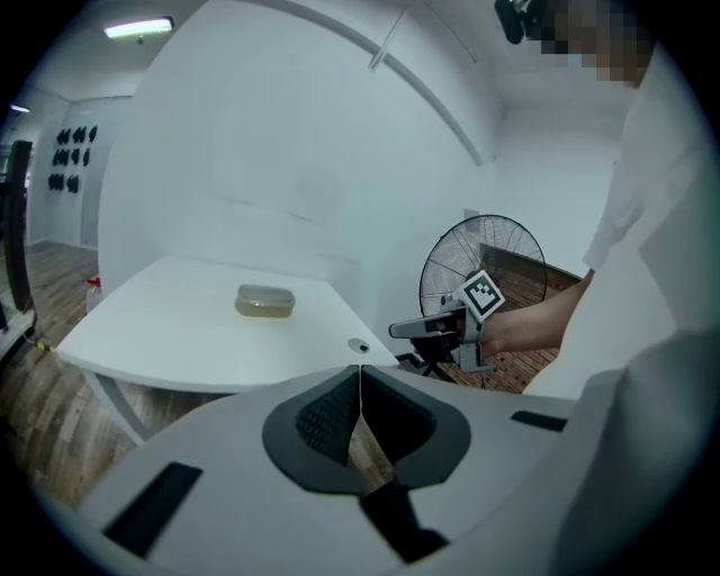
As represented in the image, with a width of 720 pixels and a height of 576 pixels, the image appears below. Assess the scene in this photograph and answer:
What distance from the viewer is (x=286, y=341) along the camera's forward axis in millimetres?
395

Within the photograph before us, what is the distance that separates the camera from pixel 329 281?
92.6cm

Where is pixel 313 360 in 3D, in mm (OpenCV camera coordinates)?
(-110, 173, 372)

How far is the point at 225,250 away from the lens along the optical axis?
24.51 inches

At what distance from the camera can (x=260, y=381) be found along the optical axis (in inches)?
10.59

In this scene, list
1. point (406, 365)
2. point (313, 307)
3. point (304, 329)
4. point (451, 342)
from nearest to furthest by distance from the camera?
point (451, 342) < point (304, 329) < point (313, 307) < point (406, 365)

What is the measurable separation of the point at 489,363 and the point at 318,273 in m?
0.808

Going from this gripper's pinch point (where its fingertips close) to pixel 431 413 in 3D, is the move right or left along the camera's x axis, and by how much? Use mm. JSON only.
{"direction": "right", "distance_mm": 20}

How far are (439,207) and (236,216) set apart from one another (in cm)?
126.1

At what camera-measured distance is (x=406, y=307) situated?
1332 mm

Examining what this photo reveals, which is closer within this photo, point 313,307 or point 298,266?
point 313,307

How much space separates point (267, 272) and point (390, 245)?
0.724m

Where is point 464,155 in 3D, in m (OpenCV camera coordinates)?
(0.853, -1.081, 1.060)

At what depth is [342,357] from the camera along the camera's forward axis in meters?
0.419

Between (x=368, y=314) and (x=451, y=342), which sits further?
(x=368, y=314)

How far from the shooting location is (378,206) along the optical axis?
90.0cm

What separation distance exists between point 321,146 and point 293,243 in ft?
1.575

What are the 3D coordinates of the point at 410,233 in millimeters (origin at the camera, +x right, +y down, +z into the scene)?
(332, -358, 1080)

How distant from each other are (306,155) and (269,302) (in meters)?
0.665

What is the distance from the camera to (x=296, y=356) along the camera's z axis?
0.365 m

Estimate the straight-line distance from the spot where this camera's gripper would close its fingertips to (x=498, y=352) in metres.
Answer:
0.274

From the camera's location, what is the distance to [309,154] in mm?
640

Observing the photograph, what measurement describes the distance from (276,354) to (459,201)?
62.65 inches

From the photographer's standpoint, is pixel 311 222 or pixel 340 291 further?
pixel 340 291

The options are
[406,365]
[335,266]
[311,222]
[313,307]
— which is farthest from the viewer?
[406,365]

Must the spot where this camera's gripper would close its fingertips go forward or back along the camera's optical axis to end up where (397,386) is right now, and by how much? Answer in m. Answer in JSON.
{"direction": "back", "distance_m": 0.032}

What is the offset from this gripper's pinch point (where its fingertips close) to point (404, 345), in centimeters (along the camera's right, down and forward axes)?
(40.5, 50.0, 140.4)
